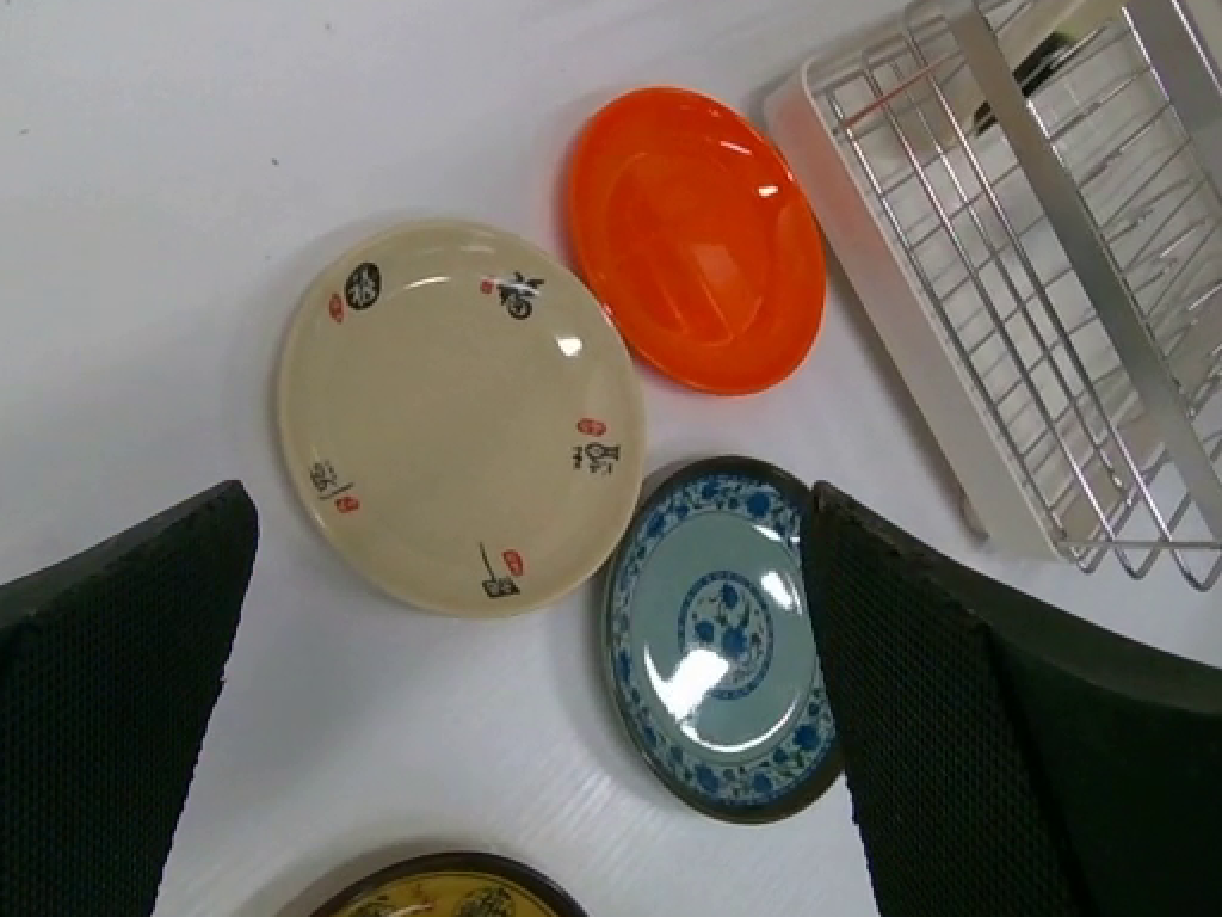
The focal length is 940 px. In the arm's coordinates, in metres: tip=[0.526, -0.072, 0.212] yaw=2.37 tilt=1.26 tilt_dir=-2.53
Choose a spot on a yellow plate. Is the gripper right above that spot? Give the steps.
Yellow plate: at (440, 903)
Where the gripper would land: (247, 606)
Error right in the image ≈ 0.073 m
Error up in the image ≈ -0.092 m
Image right, in the arm's axes = (cos(yaw), sin(yaw)) = (cos(2.37), sin(2.37)) = (-0.717, 0.697)
Image up, in the arm's axes = (-sin(yaw), cos(yaw)) = (-0.697, -0.717)
Move = error right × image right + error up × image up = 0.073 × (-0.717, 0.697) + (-0.092) × (-0.697, -0.717) = (0.012, 0.117) m
Goal = tip + move = (0.526, -0.072) + (0.012, 0.117) = (0.538, 0.045) m
Length of the move = √(0.012² + 0.117²) = 0.118 m
Lined up (within 0.02 m)? 0.118 ≥ 0.02, so no
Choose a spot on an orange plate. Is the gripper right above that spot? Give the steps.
Orange plate: at (698, 247)
Where the gripper would land: (247, 606)
Error right in the image ≈ 0.186 m
Error up in the image ≈ 0.177 m
Image right, in the arm's axes = (cos(yaw), sin(yaw)) = (cos(2.37), sin(2.37)) = (-0.717, 0.697)
Image up, in the arm's axes = (-sin(yaw), cos(yaw)) = (-0.697, -0.717)
Move = error right × image right + error up × image up = 0.186 × (-0.717, 0.697) + 0.177 × (-0.697, -0.717) = (-0.257, 0.003) m
Goal = tip + move = (0.526, -0.072) + (-0.257, 0.003) = (0.269, -0.069) m
Length of the move = √((-0.257)² + 0.003²) = 0.257 m
Lined up (within 0.02 m)? 0.257 ≥ 0.02, so no
